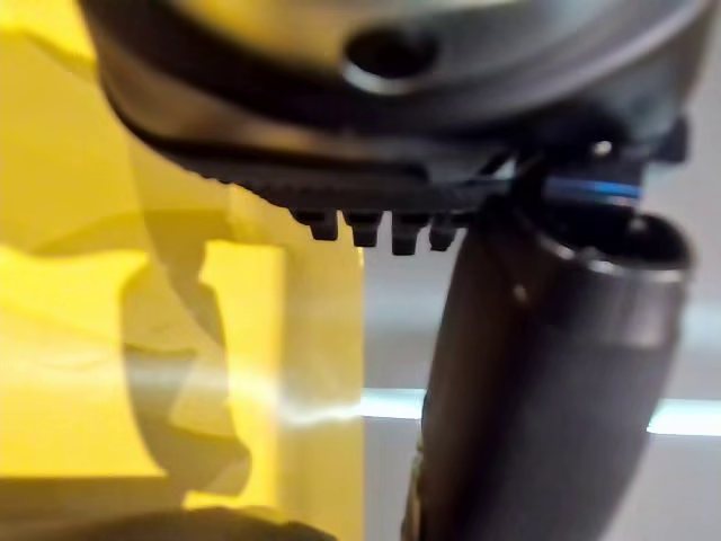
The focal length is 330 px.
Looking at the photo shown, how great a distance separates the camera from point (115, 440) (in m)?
0.100

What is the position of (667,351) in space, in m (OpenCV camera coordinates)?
(0.039, 0.008, 0.045)

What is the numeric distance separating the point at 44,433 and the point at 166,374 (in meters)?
0.036

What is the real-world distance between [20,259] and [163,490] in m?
0.082

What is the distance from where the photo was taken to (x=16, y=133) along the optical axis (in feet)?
0.311

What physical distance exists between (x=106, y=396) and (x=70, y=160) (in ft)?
0.244

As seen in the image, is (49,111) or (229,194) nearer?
(49,111)

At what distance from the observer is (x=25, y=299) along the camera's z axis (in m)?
0.083

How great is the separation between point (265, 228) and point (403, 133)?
5.83 inches

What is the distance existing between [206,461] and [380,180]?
130 mm

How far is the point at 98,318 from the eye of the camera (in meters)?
0.098

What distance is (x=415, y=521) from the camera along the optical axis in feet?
0.269

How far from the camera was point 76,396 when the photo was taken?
9.2 centimetres

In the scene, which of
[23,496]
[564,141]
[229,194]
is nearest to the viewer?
[564,141]

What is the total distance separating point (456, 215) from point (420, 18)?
0.168ft

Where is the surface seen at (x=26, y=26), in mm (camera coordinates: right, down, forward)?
(-107, -81, 97)

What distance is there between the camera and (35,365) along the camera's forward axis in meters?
0.084

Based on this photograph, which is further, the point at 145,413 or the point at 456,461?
the point at 145,413

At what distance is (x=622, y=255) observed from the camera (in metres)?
0.046

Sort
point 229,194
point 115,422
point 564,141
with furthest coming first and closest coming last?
point 229,194
point 115,422
point 564,141

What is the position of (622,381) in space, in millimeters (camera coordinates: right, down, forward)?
(34, 13, 47)

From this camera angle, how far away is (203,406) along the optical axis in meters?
0.131
